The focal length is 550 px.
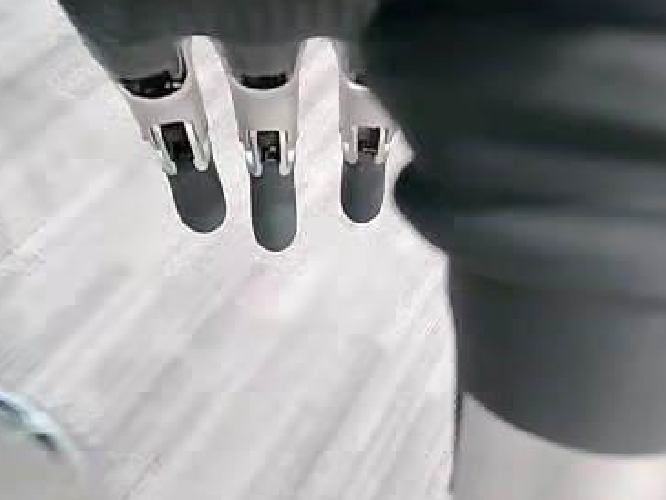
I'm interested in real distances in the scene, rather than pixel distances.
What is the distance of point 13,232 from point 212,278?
21.7 cm

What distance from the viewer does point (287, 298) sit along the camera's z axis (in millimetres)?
712

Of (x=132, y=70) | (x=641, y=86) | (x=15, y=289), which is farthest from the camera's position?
(x=15, y=289)

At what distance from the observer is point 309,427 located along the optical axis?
67.1 cm

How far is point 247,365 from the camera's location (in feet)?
2.131

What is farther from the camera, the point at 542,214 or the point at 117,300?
the point at 117,300

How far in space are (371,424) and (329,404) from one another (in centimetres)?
7.4

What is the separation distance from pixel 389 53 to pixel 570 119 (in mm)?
18

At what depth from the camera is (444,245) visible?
63 millimetres

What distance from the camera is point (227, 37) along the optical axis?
0.255 ft

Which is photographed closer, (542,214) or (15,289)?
(542,214)

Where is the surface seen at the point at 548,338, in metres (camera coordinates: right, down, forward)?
(0.023, 0.010, 0.062)

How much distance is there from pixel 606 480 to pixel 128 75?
11.0 cm

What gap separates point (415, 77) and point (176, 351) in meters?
0.596

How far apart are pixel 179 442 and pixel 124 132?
36.7 centimetres

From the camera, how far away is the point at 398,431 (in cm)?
76.1

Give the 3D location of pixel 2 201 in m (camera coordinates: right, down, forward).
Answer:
(-0.342, -0.050, 0.561)

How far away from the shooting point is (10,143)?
0.585 metres

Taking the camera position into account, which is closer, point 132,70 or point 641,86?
point 641,86

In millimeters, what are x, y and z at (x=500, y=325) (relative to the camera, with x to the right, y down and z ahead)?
(19, 9, 64)

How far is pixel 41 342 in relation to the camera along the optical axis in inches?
20.98

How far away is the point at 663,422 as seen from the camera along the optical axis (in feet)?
0.226

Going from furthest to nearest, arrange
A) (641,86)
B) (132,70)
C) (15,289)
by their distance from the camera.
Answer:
(15,289) → (132,70) → (641,86)
